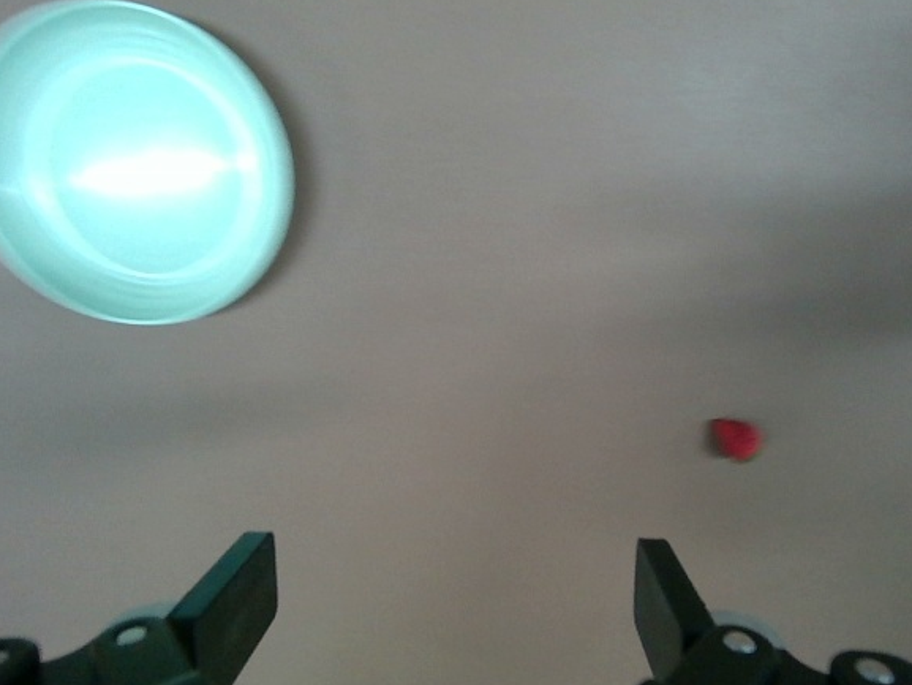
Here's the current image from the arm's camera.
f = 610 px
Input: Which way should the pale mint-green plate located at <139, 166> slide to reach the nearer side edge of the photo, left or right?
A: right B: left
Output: B
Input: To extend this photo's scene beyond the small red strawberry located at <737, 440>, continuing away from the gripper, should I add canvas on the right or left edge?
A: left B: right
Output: B
